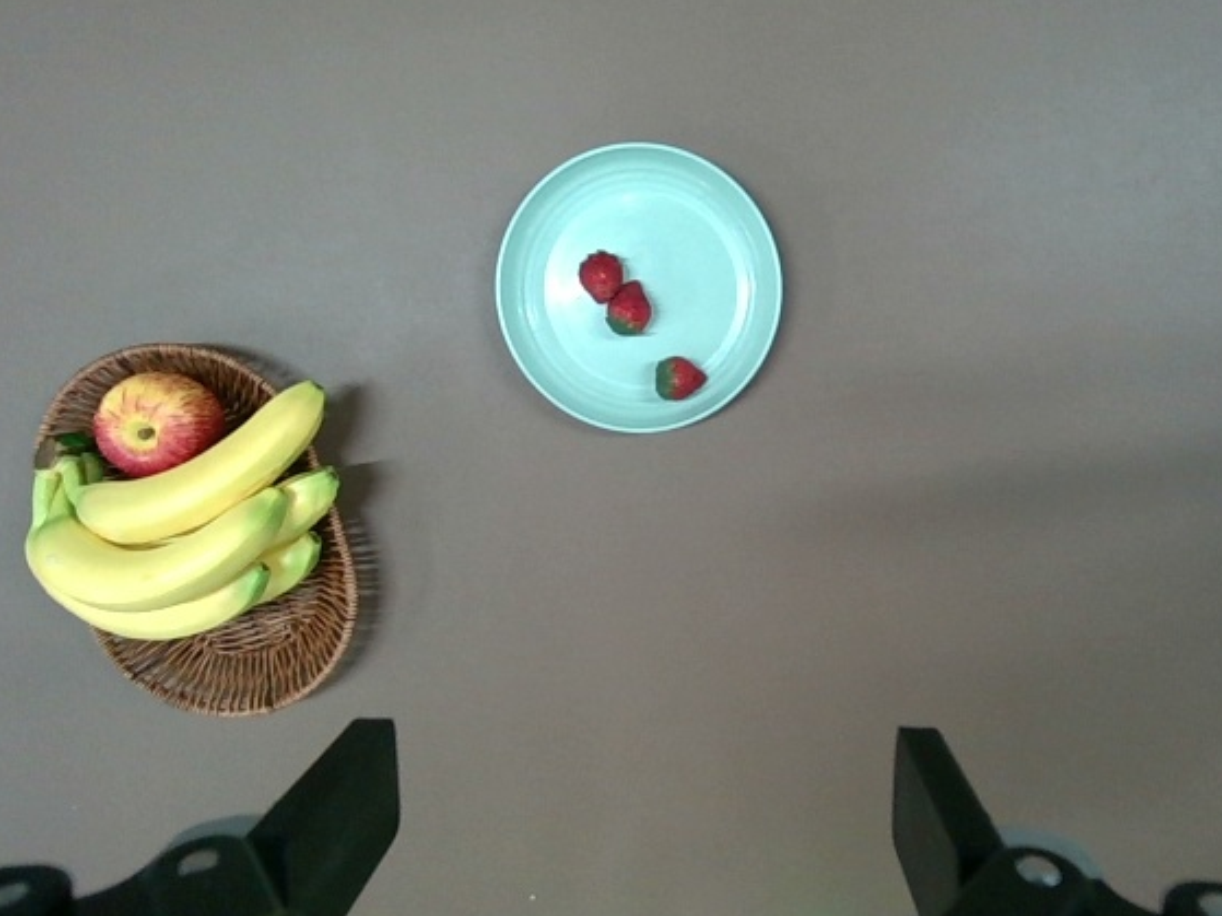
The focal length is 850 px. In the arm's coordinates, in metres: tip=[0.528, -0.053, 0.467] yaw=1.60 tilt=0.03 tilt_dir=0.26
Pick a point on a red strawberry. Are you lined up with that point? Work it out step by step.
Red strawberry: at (680, 379)
Spot straight below the gripper: (682, 464)
Error right in the image ≈ 0.000 m
Error up in the image ≈ 0.064 m
Image right, in the arm's axes = (cos(yaw), sin(yaw)) = (cos(1.60), sin(1.60)) = (-0.029, 1.000)
Image up, in the arm's axes = (-sin(yaw), cos(yaw)) = (-1.000, -0.029)
Move = error right × image right + error up × image up = 0.000 × (-0.029, 1.000) + 0.064 × (-1.000, -0.029) = (-0.064, -0.002) m
Target = tip + move = (0.528, -0.053) + (-0.064, -0.002) = (0.464, -0.055) m
Length of the move = √((-0.064)² + (-0.002)²) = 0.064 m
Lined up (within 0.02 m)? 0.064 ≥ 0.02, so no
